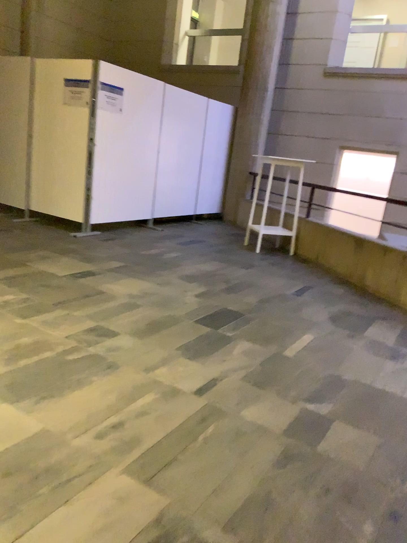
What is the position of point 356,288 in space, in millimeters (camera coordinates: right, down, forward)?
(1537, 230, 4512)

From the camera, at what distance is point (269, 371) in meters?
2.48

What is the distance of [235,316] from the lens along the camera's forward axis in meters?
3.28

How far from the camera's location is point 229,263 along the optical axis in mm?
4824

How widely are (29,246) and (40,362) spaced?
2.51 metres

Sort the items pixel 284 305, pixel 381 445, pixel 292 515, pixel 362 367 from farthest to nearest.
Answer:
pixel 284 305
pixel 362 367
pixel 381 445
pixel 292 515

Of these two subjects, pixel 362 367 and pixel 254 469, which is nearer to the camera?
pixel 254 469

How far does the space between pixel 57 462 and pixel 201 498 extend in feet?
1.70

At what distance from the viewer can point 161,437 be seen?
1788mm

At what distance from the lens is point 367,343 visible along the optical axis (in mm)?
3088

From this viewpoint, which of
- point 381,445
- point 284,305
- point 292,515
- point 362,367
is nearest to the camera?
point 292,515

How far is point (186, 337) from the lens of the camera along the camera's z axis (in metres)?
2.79

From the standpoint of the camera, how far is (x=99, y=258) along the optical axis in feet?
14.2

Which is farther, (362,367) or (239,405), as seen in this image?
(362,367)

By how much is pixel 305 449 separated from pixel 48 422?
3.41ft

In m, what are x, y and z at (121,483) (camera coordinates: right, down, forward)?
(-0.28, 0.73, 1.51)

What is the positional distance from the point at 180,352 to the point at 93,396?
673mm

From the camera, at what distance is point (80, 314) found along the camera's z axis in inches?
115

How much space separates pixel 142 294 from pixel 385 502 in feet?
7.44

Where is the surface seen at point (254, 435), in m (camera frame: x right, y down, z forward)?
(0.22, 0.71, 1.89)

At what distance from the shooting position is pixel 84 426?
5.87ft

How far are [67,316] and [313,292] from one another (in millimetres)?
2259
